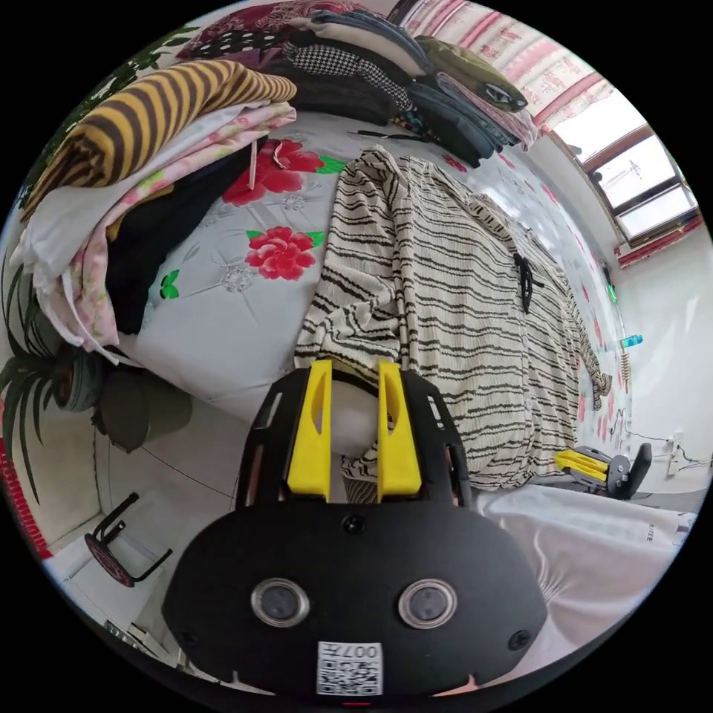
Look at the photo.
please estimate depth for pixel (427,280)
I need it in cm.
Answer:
The range from the camera to pixel (427,280) is 26.2 centimeters.
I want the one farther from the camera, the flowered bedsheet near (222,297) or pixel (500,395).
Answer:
Looking at the flowered bedsheet near (222,297) and pixel (500,395), the one further back is pixel (500,395).
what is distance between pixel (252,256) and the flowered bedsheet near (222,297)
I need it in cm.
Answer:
The direct distance between pixel (252,256) and the flowered bedsheet near (222,297) works out to 5.9 centimeters.
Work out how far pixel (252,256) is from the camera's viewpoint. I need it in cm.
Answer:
The z-distance from the camera to pixel (252,256) is 20.1 centimeters.
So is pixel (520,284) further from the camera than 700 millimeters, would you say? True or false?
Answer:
false
